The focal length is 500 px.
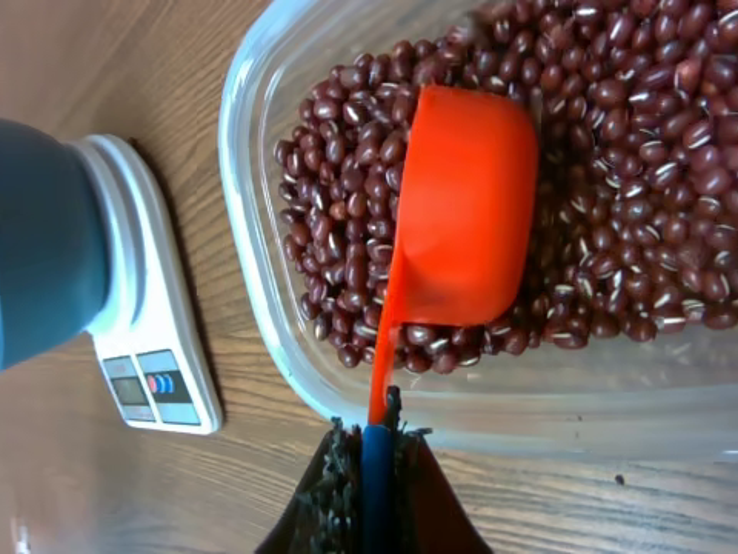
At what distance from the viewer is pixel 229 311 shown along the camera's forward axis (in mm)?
312

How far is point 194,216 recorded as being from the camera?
32.2 centimetres

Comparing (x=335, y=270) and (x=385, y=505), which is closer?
(x=385, y=505)

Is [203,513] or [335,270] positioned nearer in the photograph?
[335,270]

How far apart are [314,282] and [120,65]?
30.0 cm

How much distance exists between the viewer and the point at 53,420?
26.12 inches

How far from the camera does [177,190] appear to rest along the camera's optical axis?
0.332m

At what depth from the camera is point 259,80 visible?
140mm

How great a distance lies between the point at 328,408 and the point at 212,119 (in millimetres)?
211

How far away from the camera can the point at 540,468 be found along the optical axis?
7.13 inches

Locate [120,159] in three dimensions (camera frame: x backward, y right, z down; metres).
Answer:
(-0.328, -0.161, -0.076)

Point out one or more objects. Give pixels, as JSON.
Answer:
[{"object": "clear tub", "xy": [248, 200]}, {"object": "orange scoop", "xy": [463, 200]}]

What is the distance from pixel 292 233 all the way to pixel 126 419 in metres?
0.356

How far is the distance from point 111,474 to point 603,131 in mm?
580

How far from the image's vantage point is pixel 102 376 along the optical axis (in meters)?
0.500

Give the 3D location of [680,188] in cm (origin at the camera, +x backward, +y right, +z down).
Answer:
(-11.2, 7.2, -2.0)

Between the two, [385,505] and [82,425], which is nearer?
[385,505]

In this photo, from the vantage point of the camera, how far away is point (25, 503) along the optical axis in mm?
897
